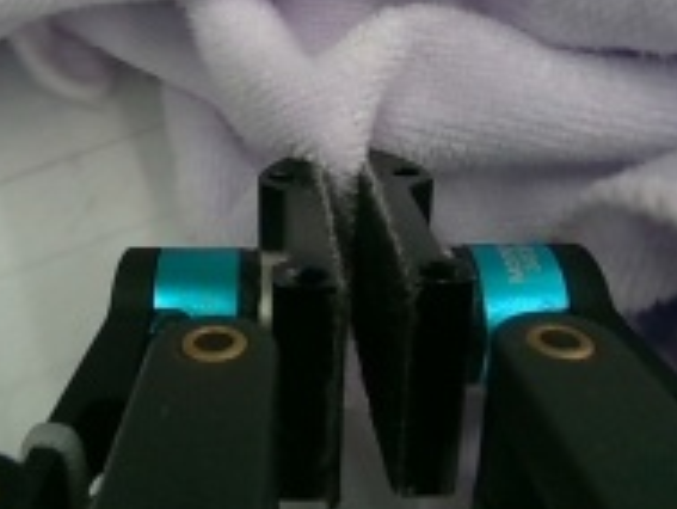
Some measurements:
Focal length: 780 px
Of pixel (435, 439) and pixel (227, 141), which lies nearer to the camera?
Answer:
Pixel (435, 439)
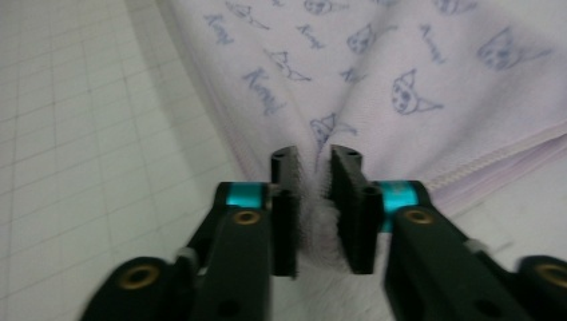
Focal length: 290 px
Of pixel (141, 228) and pixel (365, 211), which lies nearer to the camera?
Answer:
Pixel (365, 211)
